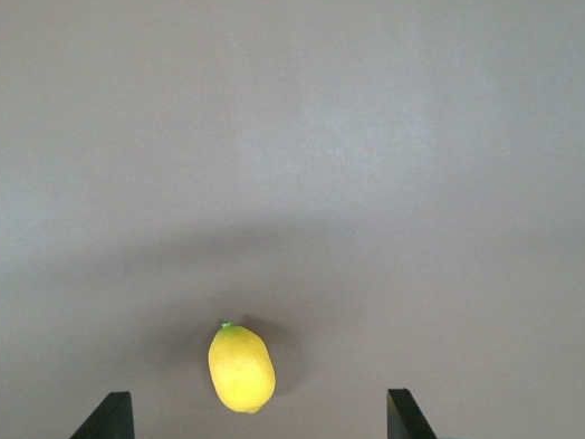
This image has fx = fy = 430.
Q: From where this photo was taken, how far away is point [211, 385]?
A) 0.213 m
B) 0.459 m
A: B
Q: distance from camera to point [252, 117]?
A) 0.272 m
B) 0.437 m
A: B
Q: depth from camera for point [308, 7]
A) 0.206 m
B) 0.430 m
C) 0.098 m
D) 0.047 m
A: B
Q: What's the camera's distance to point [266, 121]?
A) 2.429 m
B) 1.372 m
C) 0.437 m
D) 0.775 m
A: C
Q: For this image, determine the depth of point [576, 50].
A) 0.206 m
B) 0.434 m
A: B
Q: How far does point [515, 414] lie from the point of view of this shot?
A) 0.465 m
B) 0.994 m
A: A
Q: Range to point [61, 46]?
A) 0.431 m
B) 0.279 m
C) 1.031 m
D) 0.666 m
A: A
